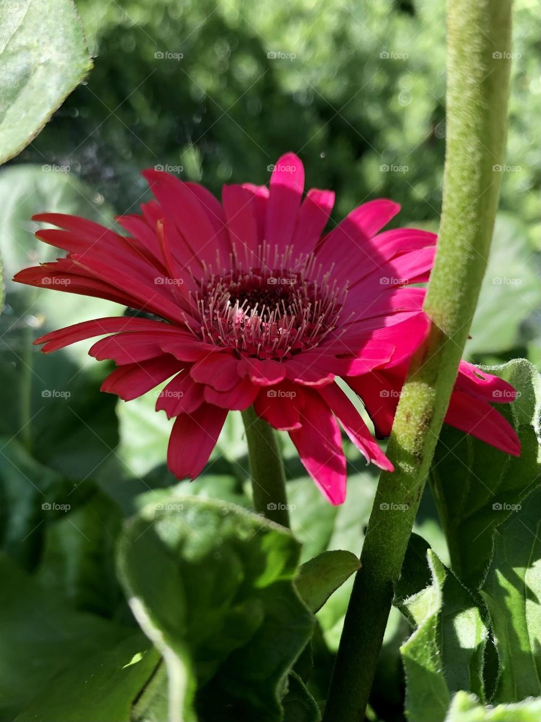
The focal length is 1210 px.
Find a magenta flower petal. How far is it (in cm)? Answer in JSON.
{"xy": [321, 448], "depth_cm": 21.0}
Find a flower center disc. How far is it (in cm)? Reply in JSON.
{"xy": [268, 311], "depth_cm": 27.6}
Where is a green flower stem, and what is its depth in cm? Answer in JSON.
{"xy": [265, 469], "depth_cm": 22.3}
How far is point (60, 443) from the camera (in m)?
0.305
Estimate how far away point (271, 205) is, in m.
0.275
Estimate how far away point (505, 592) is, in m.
0.199
